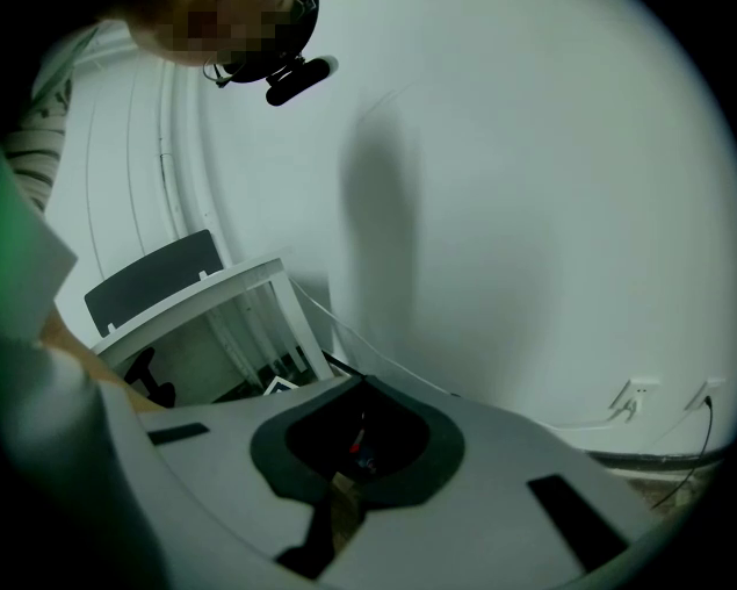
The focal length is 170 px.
> Of the two, point (388, 192) and point (461, 367), which one is farther back?
point (461, 367)
> Nearer to camera: point (403, 246), or point (238, 204)?
point (403, 246)
> what is distance of point (298, 239) to the camera
In centimeters, please. A rough figure will do.
65
> Estimate the distance between the camera and point (356, 308). In centimeters, please. A rough figure will do.
60
> What is the depth value of point (462, 333), in centimeters? A rough figure will do.
37
